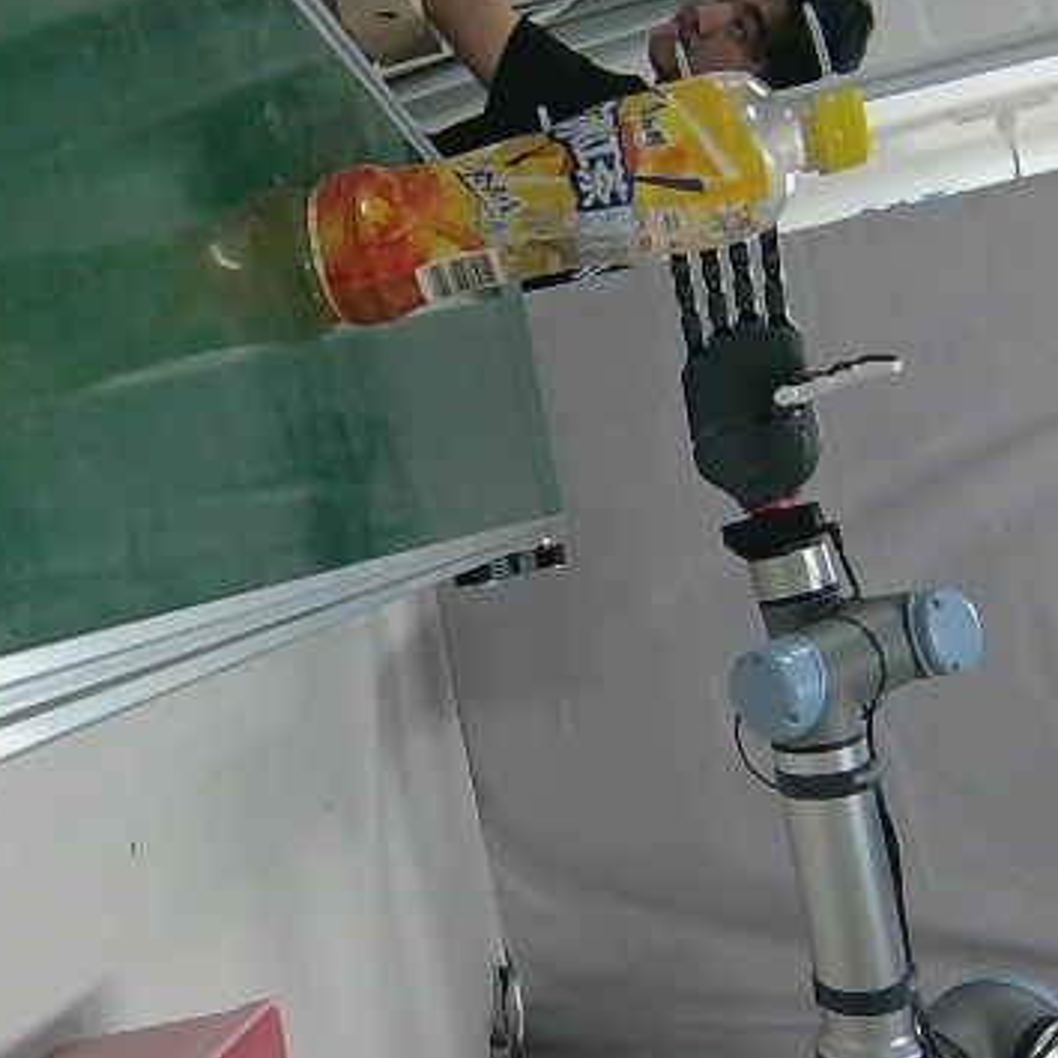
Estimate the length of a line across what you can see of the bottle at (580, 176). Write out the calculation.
Actual size: about 6.2 cm
Edge pixels: (565, 120), (604, 264)
Size in pixels = sqrt((604 - 565)^2 + (264 - 120)^2) = 149 px
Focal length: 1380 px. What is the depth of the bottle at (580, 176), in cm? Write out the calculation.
Depth = focal length * actual size / size in pixels = 1380 * 6.2 / 149 = 57.4 cm
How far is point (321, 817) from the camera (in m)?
1.074
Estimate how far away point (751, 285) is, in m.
1.250
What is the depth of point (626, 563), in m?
1.588
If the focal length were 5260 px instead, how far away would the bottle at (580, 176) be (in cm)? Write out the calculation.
Depth = focal length * actual size / size in pixels = 5260 * 6.2 / 149 = 218.9 cm
